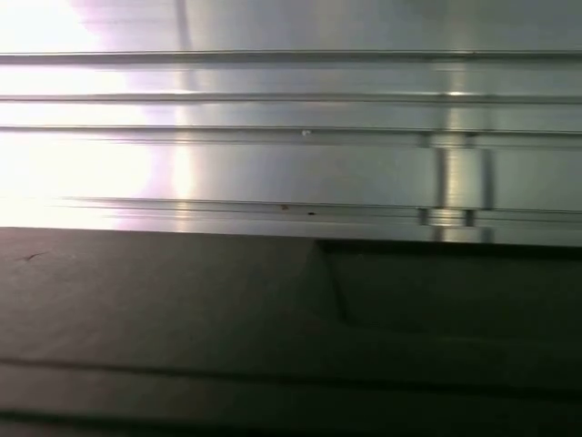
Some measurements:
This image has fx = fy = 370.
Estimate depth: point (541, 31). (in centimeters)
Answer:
18.1 centimeters
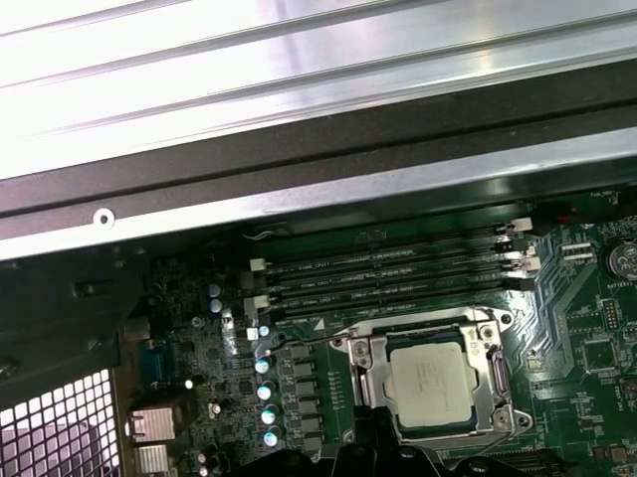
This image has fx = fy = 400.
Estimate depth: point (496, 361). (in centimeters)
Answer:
21.0 centimeters
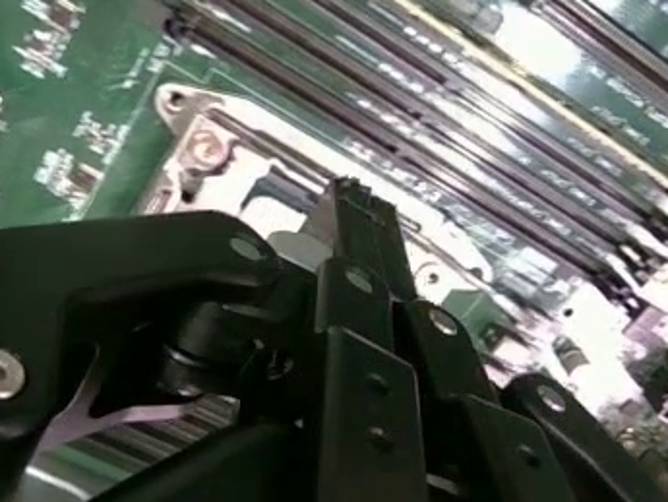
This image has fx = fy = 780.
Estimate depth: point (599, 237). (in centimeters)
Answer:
21.1 centimeters
